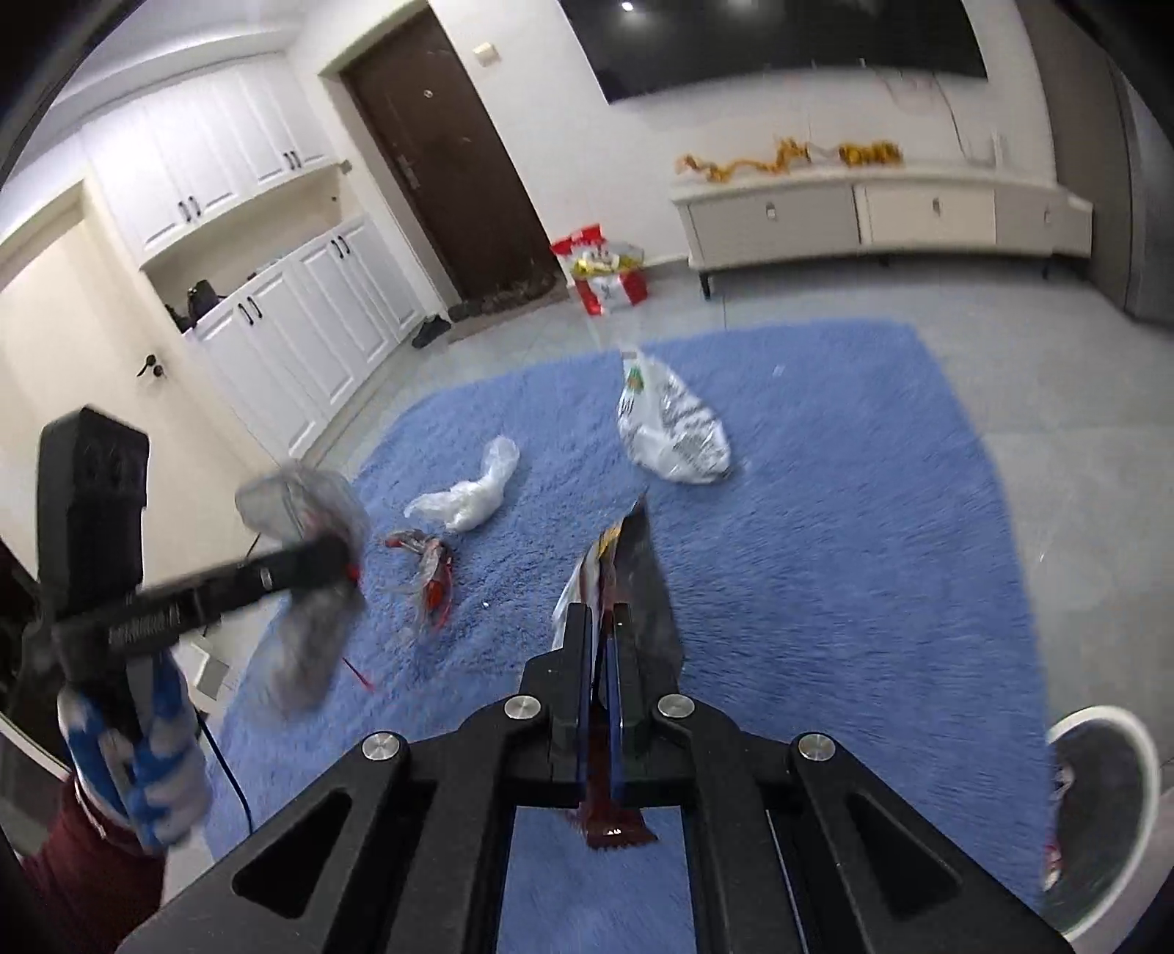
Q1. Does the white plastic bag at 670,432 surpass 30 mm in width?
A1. Yes

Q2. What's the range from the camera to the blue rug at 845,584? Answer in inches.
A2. 8.0

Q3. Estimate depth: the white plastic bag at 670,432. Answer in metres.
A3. 0.290

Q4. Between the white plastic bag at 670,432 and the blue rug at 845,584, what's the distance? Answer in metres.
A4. 0.146

